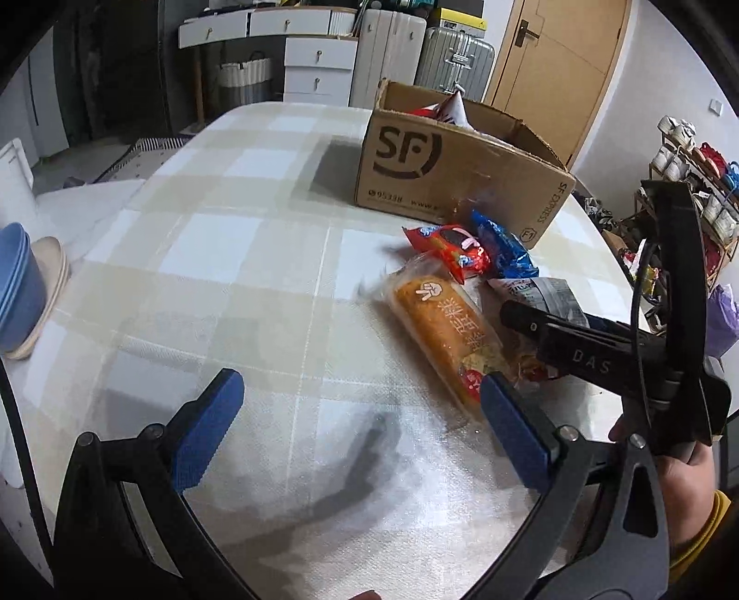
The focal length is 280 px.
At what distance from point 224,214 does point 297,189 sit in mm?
85

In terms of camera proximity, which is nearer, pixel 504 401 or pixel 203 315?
pixel 504 401

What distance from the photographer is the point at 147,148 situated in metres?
1.432

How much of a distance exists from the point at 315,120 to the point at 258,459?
516mm

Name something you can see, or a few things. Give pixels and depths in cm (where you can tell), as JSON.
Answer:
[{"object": "red Oreo pack", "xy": [455, 251], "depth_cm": 21.6}, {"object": "plate", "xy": [52, 269]}, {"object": "table", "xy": [221, 240], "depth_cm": 23.2}, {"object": "blue Oreo pack", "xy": [503, 247], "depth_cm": 23.1}, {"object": "orange cake bar", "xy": [443, 332], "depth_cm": 16.9}, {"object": "shoe rack", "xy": [693, 184]}]

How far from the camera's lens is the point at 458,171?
9.16 inches

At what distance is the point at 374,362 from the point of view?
187 mm

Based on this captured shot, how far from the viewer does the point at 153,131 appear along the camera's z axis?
140.0 centimetres

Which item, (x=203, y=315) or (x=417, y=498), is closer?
(x=417, y=498)

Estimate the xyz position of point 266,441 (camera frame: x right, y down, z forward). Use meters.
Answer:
(-0.056, 0.087, 0.144)

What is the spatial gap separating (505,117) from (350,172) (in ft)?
0.792

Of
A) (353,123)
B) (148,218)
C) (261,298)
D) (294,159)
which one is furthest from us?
(353,123)

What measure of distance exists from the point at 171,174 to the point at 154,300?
0.217 meters

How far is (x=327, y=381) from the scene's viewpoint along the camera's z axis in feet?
0.569

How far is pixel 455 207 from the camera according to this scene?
266 millimetres

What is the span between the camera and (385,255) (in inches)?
9.81

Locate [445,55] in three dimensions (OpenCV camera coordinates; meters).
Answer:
(0.425, -1.219, 1.033)

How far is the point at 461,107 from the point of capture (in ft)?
0.822
